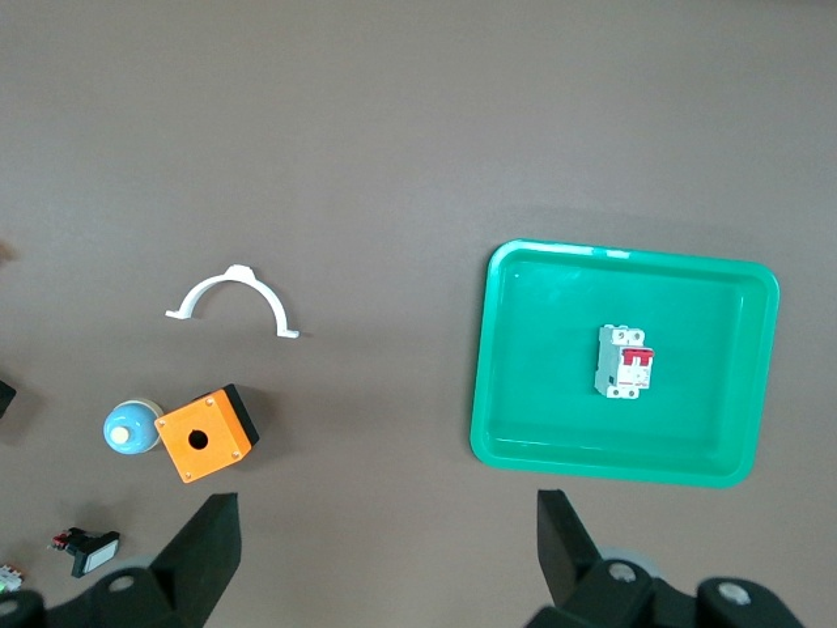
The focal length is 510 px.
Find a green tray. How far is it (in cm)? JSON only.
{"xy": [523, 433], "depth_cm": 60.6}
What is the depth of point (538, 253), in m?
0.564
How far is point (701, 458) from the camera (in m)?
0.602
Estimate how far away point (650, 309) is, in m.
0.594
